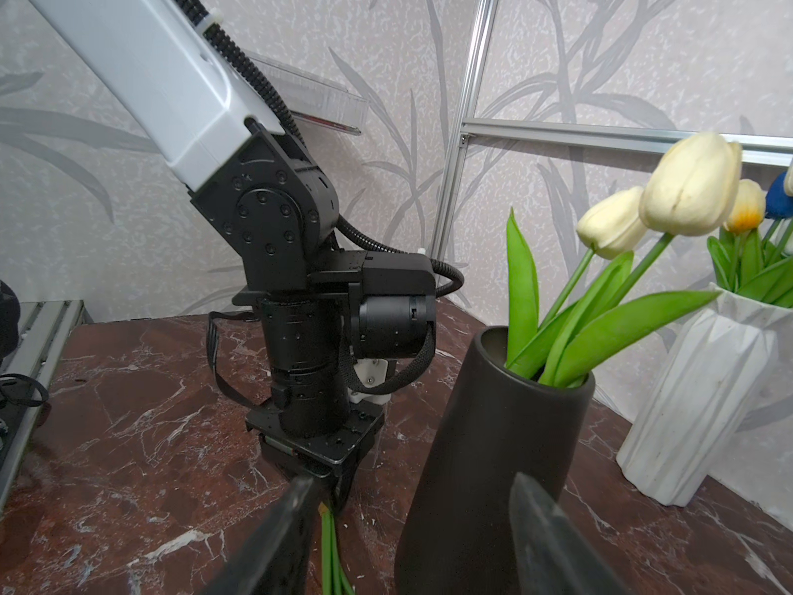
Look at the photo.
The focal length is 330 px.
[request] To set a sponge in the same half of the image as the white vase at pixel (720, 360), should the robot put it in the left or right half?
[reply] right
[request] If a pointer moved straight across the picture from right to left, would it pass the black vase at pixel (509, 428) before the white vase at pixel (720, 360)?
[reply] no
